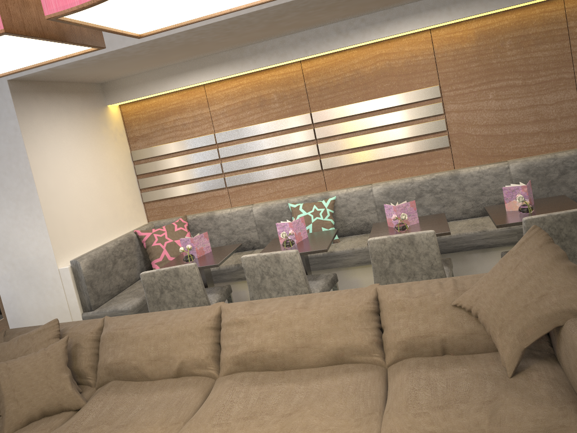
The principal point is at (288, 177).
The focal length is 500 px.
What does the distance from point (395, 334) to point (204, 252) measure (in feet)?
6.42

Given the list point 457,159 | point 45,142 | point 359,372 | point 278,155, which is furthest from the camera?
point 278,155

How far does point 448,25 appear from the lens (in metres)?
3.91

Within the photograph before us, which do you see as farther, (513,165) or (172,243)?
(172,243)

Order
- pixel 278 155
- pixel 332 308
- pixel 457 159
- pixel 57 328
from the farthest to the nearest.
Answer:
pixel 278 155 > pixel 457 159 > pixel 57 328 > pixel 332 308

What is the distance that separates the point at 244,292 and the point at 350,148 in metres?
1.50

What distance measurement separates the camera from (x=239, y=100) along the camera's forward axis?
4.40 meters

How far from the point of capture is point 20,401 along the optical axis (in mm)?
2275

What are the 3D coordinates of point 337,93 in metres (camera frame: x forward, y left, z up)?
(4.19, -0.41, 0.70)

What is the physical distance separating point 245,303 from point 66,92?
255cm

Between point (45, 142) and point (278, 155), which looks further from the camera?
point (278, 155)

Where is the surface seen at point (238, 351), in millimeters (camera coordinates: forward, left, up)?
(2313, 234, -808)

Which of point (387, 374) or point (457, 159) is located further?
point (457, 159)

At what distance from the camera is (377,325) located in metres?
2.23

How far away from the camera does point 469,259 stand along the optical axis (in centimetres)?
370

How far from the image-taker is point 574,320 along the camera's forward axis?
1.73 metres

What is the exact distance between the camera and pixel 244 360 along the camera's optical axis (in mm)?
2306

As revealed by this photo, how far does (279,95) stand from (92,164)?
5.49ft

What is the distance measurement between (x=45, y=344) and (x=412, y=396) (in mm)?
1830

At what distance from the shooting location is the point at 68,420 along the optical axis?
7.44 feet

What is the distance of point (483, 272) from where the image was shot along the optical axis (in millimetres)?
3695

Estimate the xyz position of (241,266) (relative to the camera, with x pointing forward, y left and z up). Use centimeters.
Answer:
(403, 38, -72)

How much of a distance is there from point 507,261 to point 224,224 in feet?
9.41
